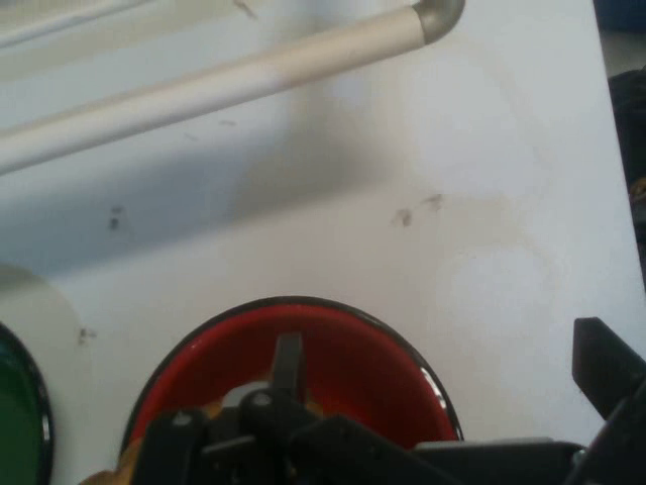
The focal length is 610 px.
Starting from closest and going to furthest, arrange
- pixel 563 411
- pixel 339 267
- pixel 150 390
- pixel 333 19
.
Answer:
pixel 150 390 → pixel 563 411 → pixel 339 267 → pixel 333 19

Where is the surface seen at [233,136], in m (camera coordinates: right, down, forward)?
(-0.057, -0.067, 0.389)

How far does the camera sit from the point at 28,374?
30.4 centimetres

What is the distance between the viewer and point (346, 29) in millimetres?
249

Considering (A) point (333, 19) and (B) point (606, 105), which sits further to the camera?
(A) point (333, 19)

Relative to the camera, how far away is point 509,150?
1.197 feet

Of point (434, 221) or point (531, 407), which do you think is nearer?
point (531, 407)

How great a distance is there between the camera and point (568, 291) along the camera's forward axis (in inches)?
13.30

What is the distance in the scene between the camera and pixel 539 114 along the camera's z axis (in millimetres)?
369

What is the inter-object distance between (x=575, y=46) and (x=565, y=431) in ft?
0.750

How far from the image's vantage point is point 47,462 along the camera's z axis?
11.39 inches

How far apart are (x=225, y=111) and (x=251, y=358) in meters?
0.170

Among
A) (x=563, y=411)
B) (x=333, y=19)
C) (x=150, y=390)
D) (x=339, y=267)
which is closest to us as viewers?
(x=150, y=390)

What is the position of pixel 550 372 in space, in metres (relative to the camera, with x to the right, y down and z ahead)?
(0.121, 0.069, 0.327)

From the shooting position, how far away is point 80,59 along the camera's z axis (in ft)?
1.376

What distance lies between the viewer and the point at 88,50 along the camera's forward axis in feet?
1.380

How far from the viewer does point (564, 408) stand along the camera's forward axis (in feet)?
1.054

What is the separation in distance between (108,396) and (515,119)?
0.946 ft

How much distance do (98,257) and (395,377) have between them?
0.651 feet

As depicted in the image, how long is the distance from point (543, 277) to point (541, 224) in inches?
1.21

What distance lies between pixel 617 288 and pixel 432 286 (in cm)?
9.9

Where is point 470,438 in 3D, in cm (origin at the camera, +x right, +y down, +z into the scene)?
(7.7, 10.3, 32.3)
